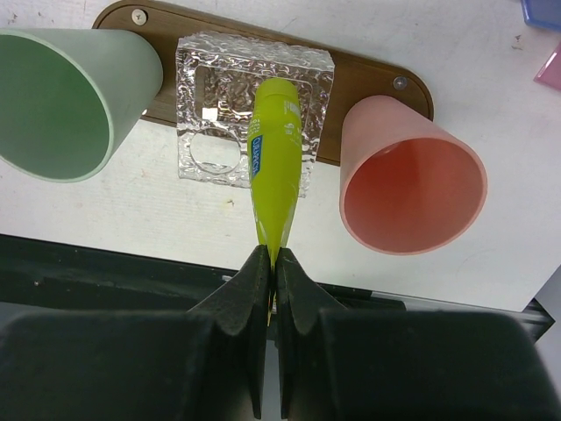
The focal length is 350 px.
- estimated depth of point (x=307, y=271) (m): 0.46
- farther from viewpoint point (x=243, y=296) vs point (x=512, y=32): point (x=512, y=32)
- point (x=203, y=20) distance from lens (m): 0.28
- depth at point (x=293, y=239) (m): 0.43
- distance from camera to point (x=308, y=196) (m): 0.39
